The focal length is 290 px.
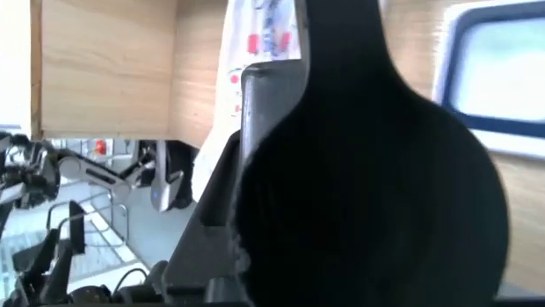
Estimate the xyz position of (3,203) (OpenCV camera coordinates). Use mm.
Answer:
(-1117, 209, 1182)

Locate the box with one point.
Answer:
(505, 73)

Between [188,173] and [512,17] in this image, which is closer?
[512,17]

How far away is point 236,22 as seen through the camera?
14.79 inches

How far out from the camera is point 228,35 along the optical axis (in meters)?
0.379

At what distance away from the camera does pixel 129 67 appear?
0.596 meters

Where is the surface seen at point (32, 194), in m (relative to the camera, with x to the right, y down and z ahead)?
(-1.056, 0.182, 1.252)

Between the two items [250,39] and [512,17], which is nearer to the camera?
[512,17]

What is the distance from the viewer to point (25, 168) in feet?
4.317

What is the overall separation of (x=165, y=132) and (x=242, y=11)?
411 mm

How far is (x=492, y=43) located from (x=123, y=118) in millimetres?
630

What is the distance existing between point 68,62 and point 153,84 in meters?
0.163

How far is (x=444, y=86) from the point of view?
252 millimetres

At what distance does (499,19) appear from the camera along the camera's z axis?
22.2cm

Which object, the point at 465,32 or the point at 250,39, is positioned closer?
the point at 465,32

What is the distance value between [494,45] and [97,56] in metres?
0.612

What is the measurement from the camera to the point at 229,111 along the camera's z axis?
1.254ft

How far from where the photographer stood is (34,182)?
122.3cm
